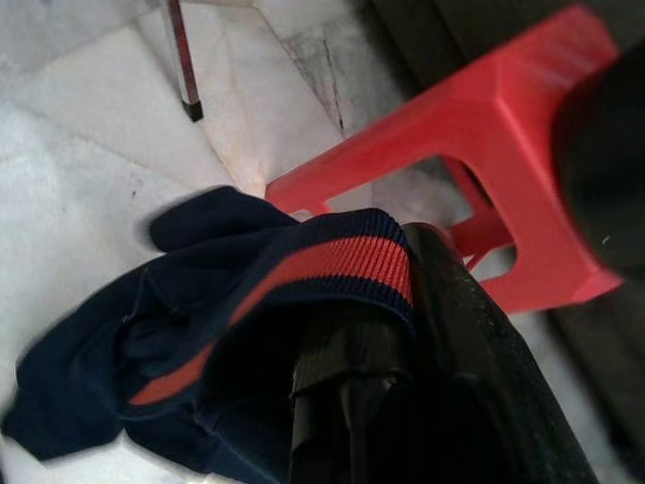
Measured from the camera, the point at (530, 66) is 0.411 m away.
A string stretched from the red plastic stool at (504, 132) to the point at (129, 140) would measure 0.539 m.
Seen from the camera, the red plastic stool at (504, 132) lies at a depth of 0.389 m.
The straight-line distance between the point at (284, 194) and the point at (310, 68) is 0.303 m.
Looking through the camera, the point at (310, 68) is about 0.817 m away.
